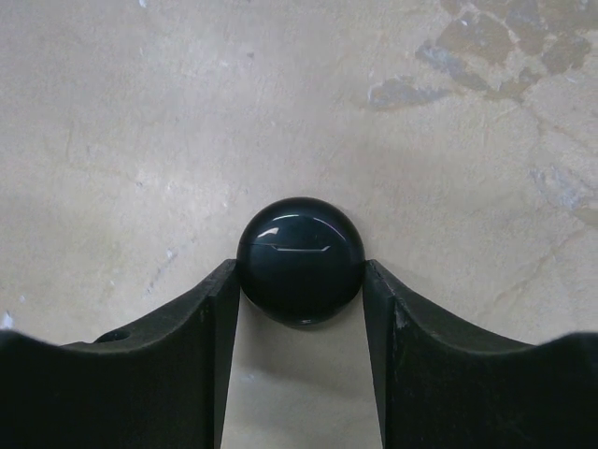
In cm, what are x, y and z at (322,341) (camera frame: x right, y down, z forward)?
(0.7, 4.7, 15.4)

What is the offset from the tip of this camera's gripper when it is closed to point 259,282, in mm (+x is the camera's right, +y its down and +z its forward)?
(-16, 4, -14)

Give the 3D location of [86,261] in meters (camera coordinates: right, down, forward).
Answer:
(-0.094, 0.014, 0.156)

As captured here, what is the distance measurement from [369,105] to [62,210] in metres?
0.138

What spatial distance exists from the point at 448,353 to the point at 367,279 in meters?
0.075

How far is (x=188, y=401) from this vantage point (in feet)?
0.270

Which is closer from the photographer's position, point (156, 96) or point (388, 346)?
point (388, 346)

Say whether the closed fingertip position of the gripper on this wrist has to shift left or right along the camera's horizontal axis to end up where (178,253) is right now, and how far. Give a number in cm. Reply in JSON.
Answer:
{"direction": "left", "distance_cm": 5.2}

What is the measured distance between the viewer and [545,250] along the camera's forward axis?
15.1 cm

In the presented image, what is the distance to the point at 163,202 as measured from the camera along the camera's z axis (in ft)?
0.508

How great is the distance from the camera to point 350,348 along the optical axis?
6.07 inches

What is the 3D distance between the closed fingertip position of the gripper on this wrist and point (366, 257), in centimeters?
2.7

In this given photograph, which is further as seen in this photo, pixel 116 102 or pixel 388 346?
pixel 116 102

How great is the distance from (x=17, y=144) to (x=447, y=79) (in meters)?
0.185

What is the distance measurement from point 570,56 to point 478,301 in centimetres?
10.8

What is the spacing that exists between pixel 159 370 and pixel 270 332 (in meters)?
0.091

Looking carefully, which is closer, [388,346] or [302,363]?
[388,346]

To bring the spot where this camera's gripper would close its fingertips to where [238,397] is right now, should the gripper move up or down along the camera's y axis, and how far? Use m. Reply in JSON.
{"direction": "down", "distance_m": 0.056}

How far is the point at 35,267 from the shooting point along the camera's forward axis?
6.19 inches

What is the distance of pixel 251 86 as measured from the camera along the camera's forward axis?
0.153 metres

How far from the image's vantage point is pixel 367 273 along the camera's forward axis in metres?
0.136

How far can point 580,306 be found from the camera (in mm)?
151

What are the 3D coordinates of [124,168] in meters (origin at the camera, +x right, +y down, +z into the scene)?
(-0.077, -0.026, 0.155)

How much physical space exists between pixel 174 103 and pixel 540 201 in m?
0.158

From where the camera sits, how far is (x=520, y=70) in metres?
0.150
